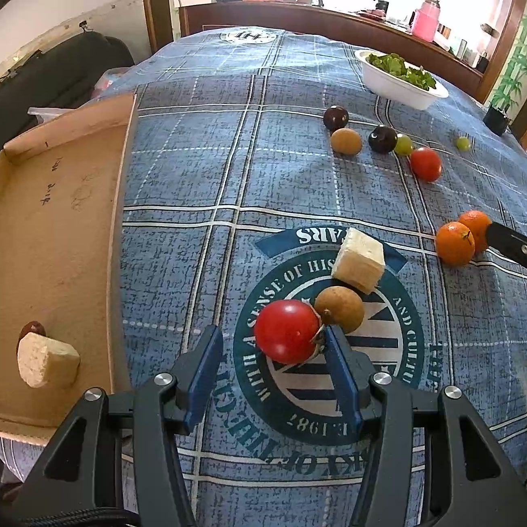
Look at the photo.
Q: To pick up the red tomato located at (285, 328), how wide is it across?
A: approximately 0.03 m
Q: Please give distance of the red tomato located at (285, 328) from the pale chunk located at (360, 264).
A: approximately 0.05 m
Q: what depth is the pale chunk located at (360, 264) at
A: approximately 0.13 m
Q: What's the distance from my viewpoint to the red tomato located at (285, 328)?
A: approximately 0.11 m
